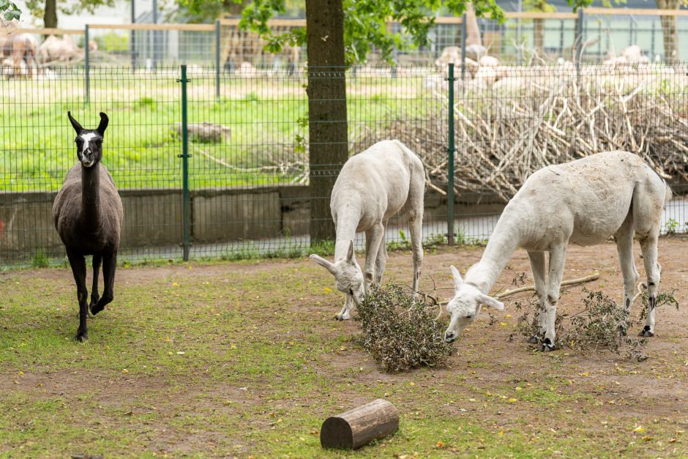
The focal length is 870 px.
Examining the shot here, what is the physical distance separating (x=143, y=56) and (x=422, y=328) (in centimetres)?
1832

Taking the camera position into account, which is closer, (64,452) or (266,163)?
(64,452)

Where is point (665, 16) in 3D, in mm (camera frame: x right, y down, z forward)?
(8486, -5619, 22984)

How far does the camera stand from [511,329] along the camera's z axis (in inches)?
302

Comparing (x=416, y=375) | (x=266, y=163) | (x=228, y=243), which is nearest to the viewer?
(x=416, y=375)

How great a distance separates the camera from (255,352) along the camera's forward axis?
7031 mm

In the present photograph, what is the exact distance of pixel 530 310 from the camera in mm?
8133

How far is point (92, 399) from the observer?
587 centimetres

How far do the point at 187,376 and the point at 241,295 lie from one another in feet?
9.28

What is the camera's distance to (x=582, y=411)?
5520 millimetres

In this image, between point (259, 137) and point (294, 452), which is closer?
point (294, 452)

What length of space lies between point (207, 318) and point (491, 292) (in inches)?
119

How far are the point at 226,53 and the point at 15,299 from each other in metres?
14.2

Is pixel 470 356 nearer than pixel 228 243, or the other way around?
pixel 470 356

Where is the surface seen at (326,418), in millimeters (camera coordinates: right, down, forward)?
(-104, 1146, 5289)

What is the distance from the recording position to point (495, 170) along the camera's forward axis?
1354 cm

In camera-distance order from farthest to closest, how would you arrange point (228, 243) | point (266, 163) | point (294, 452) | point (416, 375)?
point (266, 163), point (228, 243), point (416, 375), point (294, 452)

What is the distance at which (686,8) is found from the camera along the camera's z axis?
1218 inches

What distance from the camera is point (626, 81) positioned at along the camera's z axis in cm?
1644

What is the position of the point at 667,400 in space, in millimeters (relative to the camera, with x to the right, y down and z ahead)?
(2112, 1115, 5695)

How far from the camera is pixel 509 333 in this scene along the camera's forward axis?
7.52m

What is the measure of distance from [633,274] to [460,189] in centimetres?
687

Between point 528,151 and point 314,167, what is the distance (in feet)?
12.9
